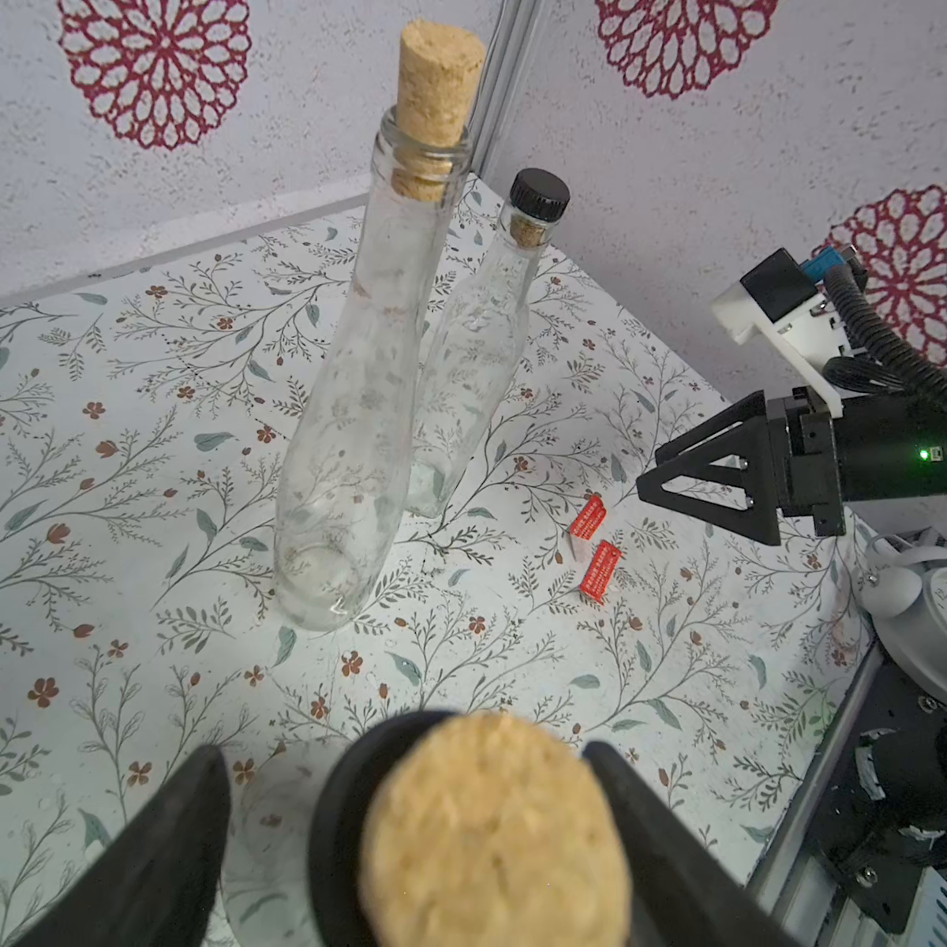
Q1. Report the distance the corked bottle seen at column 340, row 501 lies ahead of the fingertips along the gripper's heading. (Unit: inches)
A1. The forward offset of the corked bottle seen at column 340, row 501 from the gripper's fingertips along the gripper's axis is 6.4 inches.

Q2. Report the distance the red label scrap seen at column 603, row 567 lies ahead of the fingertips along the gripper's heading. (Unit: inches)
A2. The forward offset of the red label scrap seen at column 603, row 567 from the gripper's fingertips along the gripper's axis is 12.4 inches.

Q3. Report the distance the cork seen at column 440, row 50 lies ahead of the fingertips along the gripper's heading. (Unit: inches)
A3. The forward offset of the cork seen at column 440, row 50 from the gripper's fingertips along the gripper's axis is 3.9 inches.

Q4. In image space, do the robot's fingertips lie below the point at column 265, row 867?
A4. No.

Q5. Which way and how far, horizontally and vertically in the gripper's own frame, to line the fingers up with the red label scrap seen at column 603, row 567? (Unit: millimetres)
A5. The sideways and vertical offset from the gripper's axis to the red label scrap seen at column 603, row 567 is 169 millimetres to the right and 196 millimetres down.

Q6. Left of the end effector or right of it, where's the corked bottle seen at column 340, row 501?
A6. To line up with the corked bottle seen at column 340, row 501, the gripper must shift left.

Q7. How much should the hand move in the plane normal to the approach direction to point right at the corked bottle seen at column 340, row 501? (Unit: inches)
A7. Aligning the claw with the corked bottle seen at column 340, row 501 in gripper coordinates takes 1.4 inches to the left and 1.7 inches down.

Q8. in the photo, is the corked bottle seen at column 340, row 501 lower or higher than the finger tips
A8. The corked bottle seen at column 340, row 501 is higher in the photo.

